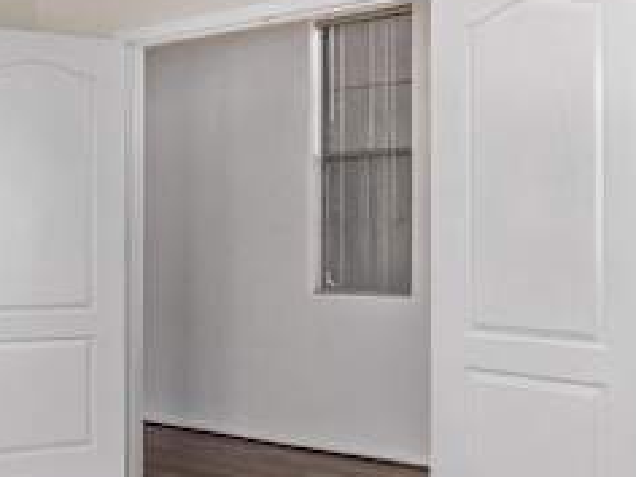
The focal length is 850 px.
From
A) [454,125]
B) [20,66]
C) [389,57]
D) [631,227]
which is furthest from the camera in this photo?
[389,57]

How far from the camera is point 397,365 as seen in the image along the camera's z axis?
459 centimetres

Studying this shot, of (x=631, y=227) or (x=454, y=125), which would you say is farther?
(x=454, y=125)

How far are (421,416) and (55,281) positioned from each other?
2.01m

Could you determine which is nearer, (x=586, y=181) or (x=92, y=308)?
(x=586, y=181)

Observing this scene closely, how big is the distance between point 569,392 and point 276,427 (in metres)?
2.67

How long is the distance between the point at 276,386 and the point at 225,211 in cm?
111

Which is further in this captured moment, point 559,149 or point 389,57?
point 389,57

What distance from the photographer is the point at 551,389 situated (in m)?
2.70

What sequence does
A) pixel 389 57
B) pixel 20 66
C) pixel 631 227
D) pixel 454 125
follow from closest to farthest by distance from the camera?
pixel 631 227
pixel 454 125
pixel 20 66
pixel 389 57

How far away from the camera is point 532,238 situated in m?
2.74

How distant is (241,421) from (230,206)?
1.32m

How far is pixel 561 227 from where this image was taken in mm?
2670

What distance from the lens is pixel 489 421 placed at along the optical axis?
286cm

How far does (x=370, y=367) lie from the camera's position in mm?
4680

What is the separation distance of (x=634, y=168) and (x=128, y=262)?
2.35 metres

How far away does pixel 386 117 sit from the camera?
185 inches

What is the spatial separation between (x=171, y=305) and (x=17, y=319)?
188 cm

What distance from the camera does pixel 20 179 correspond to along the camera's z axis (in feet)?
12.0

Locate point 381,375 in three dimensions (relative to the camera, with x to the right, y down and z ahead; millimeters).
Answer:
(339, 744, 4643)

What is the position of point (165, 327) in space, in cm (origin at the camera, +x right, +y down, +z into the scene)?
(-100, 58, 553)

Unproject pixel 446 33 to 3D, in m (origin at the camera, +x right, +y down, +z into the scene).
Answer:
(0.44, -0.71, 2.99)

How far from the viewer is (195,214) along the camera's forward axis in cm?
539
